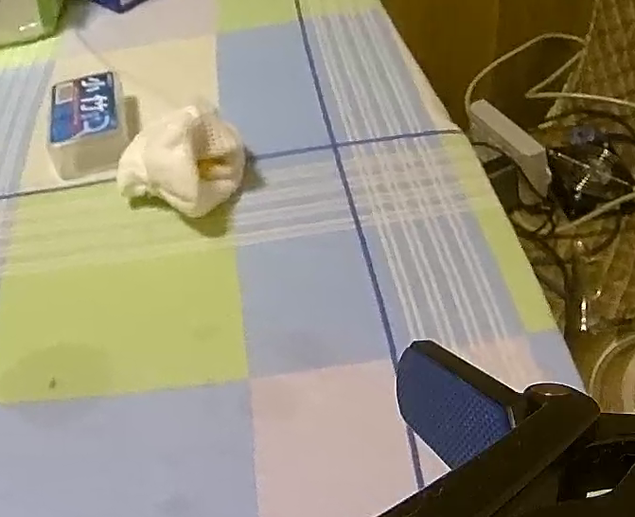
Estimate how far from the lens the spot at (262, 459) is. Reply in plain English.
Depth: 12.8 in.
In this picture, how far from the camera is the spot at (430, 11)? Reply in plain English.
Somewhere near 36.6 in.
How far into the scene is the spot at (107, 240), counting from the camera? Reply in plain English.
Depth: 16.9 in.
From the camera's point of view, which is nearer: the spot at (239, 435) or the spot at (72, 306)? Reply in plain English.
The spot at (239, 435), I think.
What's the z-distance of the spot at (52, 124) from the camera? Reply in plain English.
Somewhere near 18.1 in.
